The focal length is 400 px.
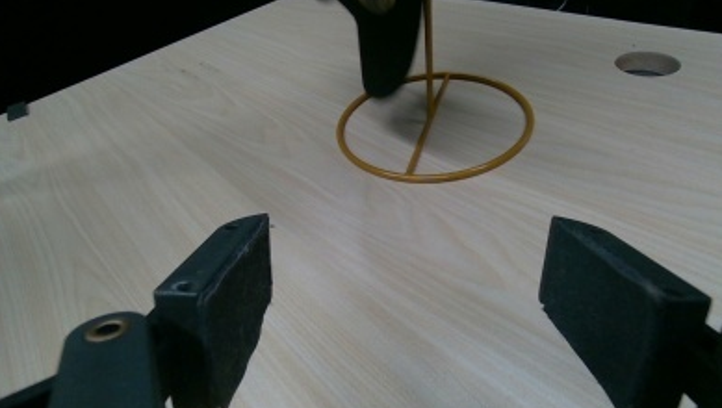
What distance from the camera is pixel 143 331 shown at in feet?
0.206

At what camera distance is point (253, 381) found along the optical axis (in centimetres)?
19.6

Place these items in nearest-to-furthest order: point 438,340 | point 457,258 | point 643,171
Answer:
point 438,340
point 457,258
point 643,171

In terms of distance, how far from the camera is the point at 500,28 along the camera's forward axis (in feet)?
1.409

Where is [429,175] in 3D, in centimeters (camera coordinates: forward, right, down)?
(28.1, 4.8, -2.0)

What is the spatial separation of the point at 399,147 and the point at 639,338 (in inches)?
9.94

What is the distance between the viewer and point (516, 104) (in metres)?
0.325

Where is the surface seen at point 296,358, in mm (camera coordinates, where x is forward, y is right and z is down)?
(201, -33, 78)

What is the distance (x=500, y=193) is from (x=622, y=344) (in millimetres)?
194

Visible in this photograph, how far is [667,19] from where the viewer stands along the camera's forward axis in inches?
46.26

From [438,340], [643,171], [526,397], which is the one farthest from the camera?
[643,171]

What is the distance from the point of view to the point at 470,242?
23.4cm

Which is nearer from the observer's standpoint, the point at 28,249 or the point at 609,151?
the point at 609,151

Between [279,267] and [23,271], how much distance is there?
19.2 cm

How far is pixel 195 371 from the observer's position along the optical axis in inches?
2.67

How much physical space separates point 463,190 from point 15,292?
30.7 centimetres

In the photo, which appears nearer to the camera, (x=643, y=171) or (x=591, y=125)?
(x=643, y=171)

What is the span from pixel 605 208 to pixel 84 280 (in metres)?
0.332

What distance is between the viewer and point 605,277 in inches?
2.98

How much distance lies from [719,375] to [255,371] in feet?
0.610

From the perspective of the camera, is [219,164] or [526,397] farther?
[219,164]

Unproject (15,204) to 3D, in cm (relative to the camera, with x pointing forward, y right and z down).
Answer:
(34.8, -29.8, 0.1)

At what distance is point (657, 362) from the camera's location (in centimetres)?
6.5
